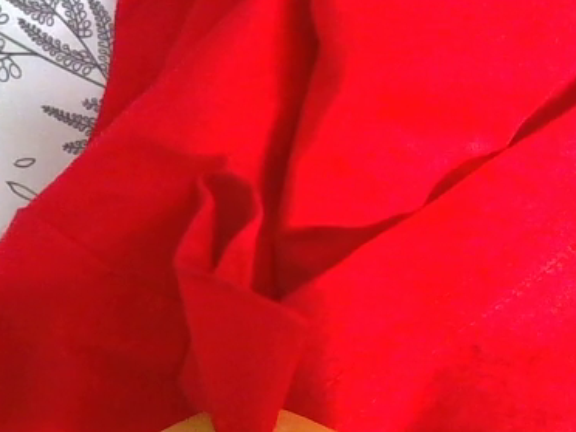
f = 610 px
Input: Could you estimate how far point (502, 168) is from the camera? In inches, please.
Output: The depth is 4.9 in.
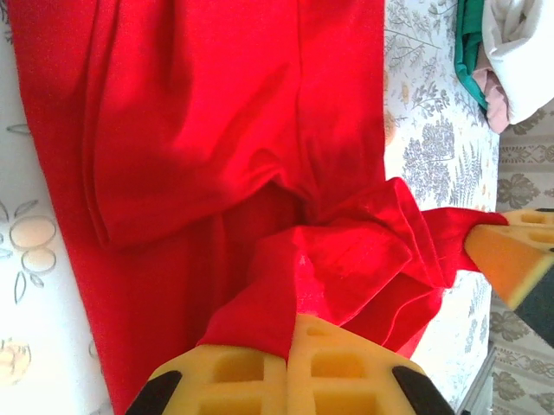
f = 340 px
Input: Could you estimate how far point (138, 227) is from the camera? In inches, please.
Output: The depth is 4.9 in.
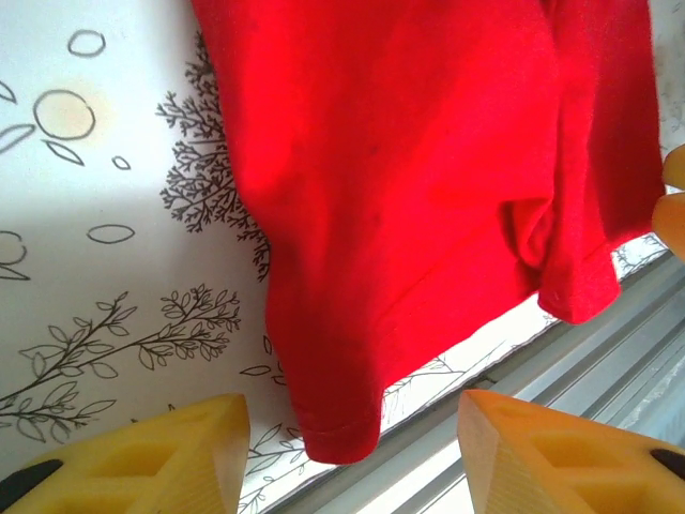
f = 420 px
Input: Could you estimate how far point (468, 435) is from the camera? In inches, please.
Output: The depth is 3.4 in.
